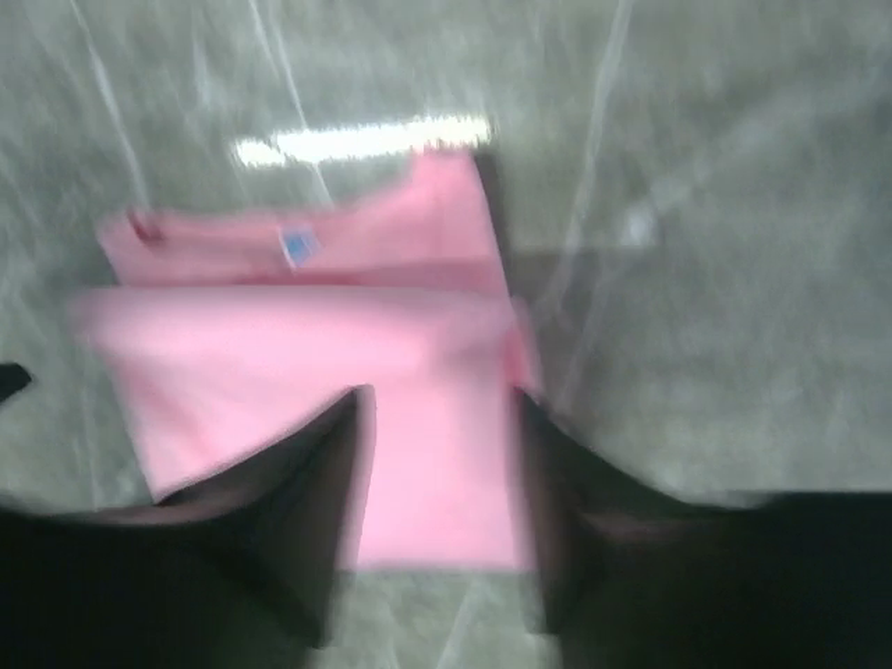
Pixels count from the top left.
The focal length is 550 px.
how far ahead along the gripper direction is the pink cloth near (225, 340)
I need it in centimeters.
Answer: approx. 8.7 cm
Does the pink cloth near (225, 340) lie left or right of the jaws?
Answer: left
